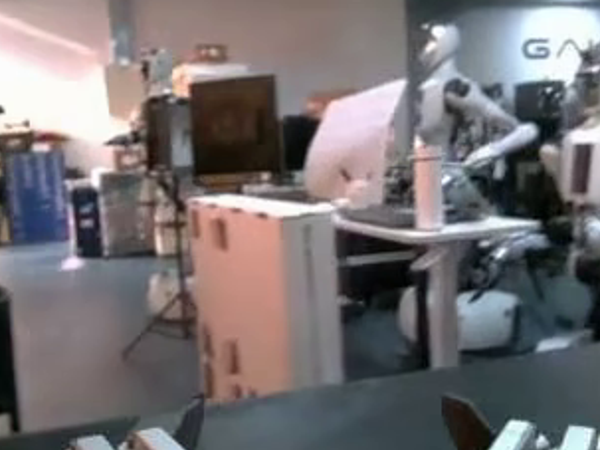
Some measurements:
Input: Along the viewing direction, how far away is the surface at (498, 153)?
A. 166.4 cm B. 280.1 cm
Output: B
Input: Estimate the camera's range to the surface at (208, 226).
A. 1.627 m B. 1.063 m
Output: A
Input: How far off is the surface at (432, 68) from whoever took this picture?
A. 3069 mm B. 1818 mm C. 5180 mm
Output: A
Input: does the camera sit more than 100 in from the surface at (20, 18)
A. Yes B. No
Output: A
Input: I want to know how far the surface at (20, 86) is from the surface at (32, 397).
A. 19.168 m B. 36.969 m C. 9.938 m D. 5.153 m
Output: D
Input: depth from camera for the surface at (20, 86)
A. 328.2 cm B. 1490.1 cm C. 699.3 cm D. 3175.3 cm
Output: C
